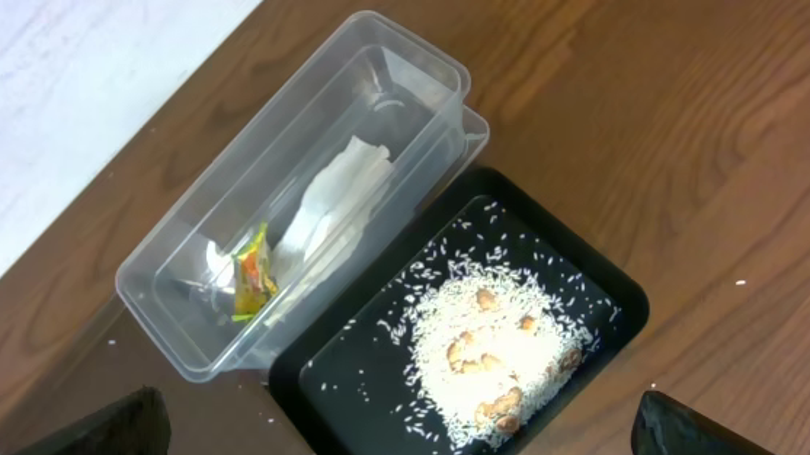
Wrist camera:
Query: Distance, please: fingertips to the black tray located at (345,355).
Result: roughly 0.341 m
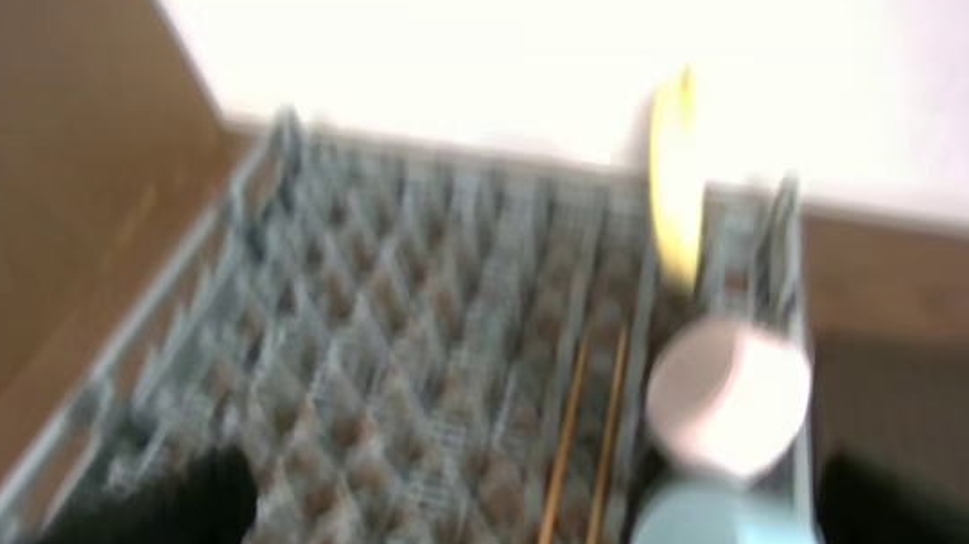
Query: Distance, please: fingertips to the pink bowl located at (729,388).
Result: roughly 0.299 m
